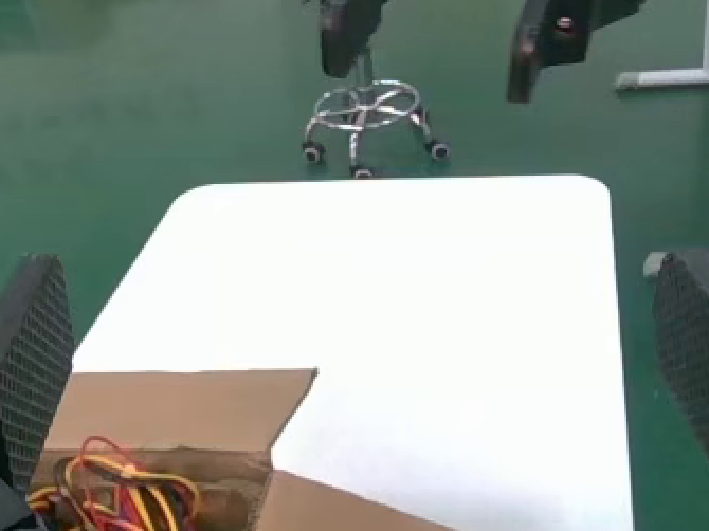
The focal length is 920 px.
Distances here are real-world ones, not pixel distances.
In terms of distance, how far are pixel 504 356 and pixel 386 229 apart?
0.265 metres

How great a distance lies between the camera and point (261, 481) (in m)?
0.453

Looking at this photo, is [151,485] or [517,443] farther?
[517,443]

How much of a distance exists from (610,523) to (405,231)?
470mm

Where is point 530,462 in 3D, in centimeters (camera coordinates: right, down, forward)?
(15.0, 17.0, 81.4)

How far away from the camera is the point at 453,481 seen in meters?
0.800

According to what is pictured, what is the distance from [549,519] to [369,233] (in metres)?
0.460

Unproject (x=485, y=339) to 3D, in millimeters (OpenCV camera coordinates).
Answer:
(132, 75, 952)

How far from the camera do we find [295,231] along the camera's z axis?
3.741ft

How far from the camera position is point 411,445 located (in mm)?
839

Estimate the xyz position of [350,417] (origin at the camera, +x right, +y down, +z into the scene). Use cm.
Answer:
(-0.6, 14.2, 86.9)

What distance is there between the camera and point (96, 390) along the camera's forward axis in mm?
533

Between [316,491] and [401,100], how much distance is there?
206.9 centimetres

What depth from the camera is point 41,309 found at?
0.140m

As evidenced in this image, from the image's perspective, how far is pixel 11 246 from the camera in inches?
95.16

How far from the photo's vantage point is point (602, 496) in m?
0.780

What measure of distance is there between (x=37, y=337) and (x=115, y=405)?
0.388 meters

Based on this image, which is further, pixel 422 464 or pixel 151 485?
pixel 422 464

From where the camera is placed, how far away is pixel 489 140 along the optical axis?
7.920 feet

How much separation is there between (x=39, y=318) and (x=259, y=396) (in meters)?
0.378

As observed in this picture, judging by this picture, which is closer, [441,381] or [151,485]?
[151,485]
